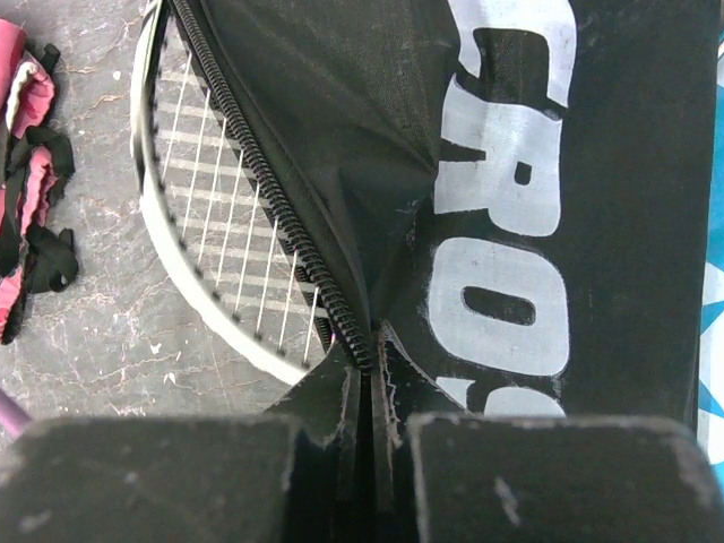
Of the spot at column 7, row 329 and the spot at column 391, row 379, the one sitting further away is the spot at column 7, row 329.
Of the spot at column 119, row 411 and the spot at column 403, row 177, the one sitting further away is the spot at column 119, row 411.
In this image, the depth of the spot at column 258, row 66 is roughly 20.2 cm.
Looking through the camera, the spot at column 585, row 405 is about 20.9 cm away.
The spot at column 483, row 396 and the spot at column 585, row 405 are 4.3 cm apart.
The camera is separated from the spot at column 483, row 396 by 22.2 cm.
